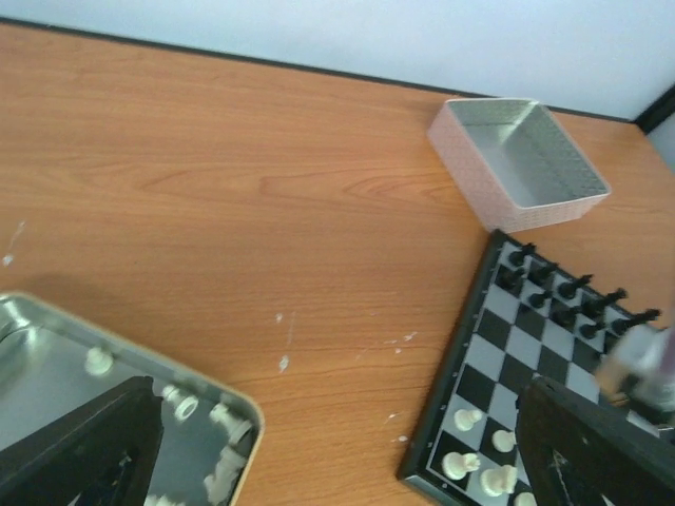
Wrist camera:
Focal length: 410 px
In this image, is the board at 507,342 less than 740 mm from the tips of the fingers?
yep
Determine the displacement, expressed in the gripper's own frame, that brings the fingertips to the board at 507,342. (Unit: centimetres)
right 15.5 cm; down 15.9 cm; forward 23.8 cm
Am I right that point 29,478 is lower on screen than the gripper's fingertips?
yep
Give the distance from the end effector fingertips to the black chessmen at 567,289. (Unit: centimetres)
40.7 cm
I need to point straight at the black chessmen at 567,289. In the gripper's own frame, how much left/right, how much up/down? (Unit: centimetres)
right 23.7 cm; down 13.9 cm
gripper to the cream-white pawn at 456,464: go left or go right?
right
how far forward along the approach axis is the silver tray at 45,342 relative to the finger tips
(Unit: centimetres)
15.3 cm
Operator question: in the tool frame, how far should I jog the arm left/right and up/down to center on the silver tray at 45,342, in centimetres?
left 20.0 cm; down 9.9 cm
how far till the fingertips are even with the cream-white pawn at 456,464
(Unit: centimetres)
13.5 cm
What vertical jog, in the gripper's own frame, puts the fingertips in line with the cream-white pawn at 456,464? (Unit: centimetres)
down 19.1 cm
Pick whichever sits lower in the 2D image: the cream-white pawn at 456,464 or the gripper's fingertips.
the cream-white pawn at 456,464
